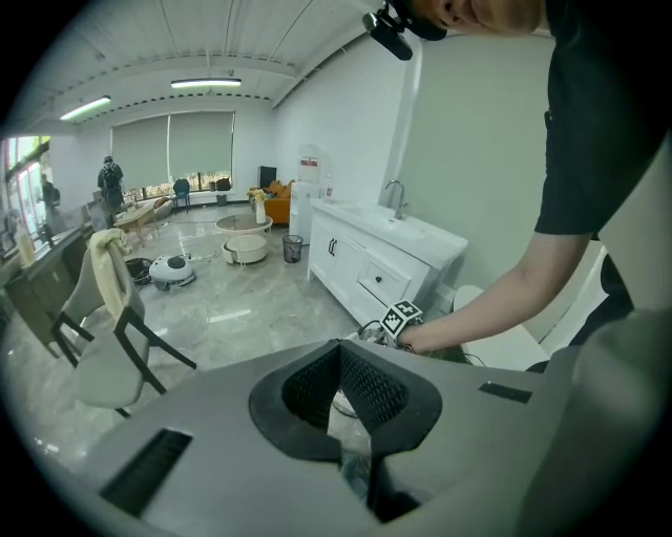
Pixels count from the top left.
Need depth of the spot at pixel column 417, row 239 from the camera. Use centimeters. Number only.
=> 79
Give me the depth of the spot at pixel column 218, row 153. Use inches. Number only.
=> 122
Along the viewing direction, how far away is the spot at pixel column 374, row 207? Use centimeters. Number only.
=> 129
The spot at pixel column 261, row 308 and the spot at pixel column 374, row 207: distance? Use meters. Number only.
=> 1.26
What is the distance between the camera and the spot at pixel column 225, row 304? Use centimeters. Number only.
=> 114
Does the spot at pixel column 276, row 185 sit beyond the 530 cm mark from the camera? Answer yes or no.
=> no
